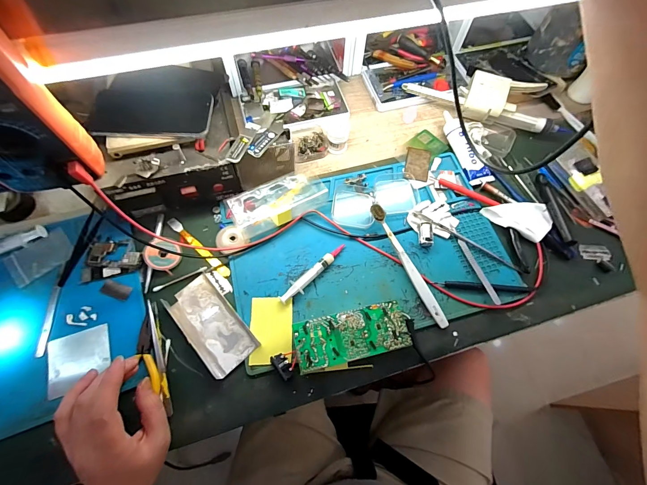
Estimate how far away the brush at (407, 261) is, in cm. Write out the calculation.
Edge pixels: (372, 203), (445, 328)
Actual span across the line of sight ~ 19.4 cm
Apparent span = sqrt((445 - 372)**2 + (328 - 203)**2) = 145 px
Focal length ~ 310 px
Distance from the camera = focal length * actual span / apparent span = 310 * 19.4 / 145 = 41.5 cm
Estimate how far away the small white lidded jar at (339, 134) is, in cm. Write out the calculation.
Edge pixels: (339, 119), (339, 154)
Actual span across the line of sight ~ 5.6 cm
Apparent span = 154 - 119 = 35 px
Distance from the camera = focal length * actual span / apparent span = 310 * 5.6 / 35 = 49.6 cm
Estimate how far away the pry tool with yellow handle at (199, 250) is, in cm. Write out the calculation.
Edge pixels: (169, 219), (229, 276)
Actual span across the line of sight ~ 11.5 cm
Apparent span = sqrt((229 - 169)**2 + (276 - 219)**2) = 83 px
Distance from the camera = focal length * actual span / apparent span = 310 * 11.5 / 83 = 43.0 cm
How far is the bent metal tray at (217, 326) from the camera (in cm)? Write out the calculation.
Edge pixels: (184, 287), (239, 364)
Actual span across the line of sight ~ 11.8 cm
Apparent span = sqrt((239 - 184)**2 + (364 - 287)**2) = 95 px
Distance from the camera = focal length * actual span / apparent span = 310 * 11.8 / 95 = 38.5 cm
